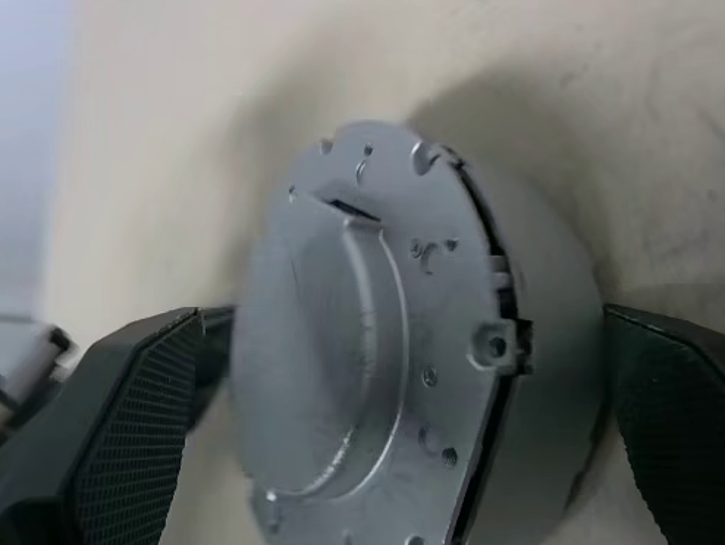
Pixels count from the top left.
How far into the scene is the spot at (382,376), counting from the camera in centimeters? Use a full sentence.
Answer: The estimated depth of the spot at (382,376) from the camera is 9.3 centimeters.
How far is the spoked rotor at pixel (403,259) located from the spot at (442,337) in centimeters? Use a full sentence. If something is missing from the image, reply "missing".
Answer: missing
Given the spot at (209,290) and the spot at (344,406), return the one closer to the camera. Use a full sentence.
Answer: Looking at the spot at (209,290) and the spot at (344,406), what sits nearer the lens is the spot at (344,406).
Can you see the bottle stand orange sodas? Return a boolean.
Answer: False
